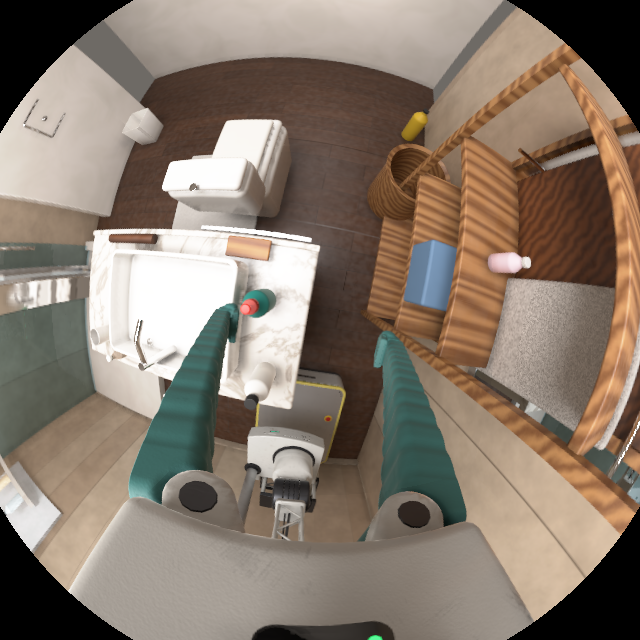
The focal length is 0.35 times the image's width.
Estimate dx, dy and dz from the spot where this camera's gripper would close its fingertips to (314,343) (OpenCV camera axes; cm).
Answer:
(-2.1, 13.9, 118.8)

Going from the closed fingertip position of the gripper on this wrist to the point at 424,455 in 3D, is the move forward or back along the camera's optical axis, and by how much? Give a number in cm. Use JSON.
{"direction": "back", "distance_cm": 23.5}

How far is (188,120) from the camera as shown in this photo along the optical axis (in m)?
1.109

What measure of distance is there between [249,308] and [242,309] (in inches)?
0.60

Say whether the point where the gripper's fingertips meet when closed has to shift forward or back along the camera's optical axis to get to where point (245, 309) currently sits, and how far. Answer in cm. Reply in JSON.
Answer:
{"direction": "forward", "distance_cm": 13.2}

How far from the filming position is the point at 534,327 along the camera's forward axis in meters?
0.396

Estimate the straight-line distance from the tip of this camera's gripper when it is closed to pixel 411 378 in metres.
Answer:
0.174

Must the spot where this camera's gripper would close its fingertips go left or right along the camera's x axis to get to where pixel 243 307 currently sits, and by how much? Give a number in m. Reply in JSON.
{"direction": "left", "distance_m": 0.138}

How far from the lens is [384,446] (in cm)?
10.5

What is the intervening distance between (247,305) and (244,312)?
1.6 centimetres

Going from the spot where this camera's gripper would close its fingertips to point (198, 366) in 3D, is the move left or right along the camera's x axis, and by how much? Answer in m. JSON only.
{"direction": "left", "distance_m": 0.050}

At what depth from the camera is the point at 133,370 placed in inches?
54.63

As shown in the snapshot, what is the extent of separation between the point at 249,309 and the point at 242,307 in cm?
1.5

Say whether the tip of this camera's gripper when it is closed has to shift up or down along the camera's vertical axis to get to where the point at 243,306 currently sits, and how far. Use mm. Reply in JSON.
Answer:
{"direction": "up", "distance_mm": 46}

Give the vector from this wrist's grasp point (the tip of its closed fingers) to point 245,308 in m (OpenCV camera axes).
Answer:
(-0.134, -0.042, 0.131)

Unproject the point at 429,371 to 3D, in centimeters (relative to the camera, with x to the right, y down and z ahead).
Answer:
(55.2, 26.0, 101.3)

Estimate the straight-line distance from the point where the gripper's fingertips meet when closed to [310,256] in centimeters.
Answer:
37.1

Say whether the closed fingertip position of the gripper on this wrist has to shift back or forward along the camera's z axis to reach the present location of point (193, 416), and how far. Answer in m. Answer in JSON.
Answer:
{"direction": "back", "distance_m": 0.234}

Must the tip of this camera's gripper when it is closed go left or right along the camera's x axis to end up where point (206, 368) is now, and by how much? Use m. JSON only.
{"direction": "left", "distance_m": 0.045}

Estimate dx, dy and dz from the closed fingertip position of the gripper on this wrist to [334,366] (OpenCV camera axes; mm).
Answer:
(117, 304, 1224)
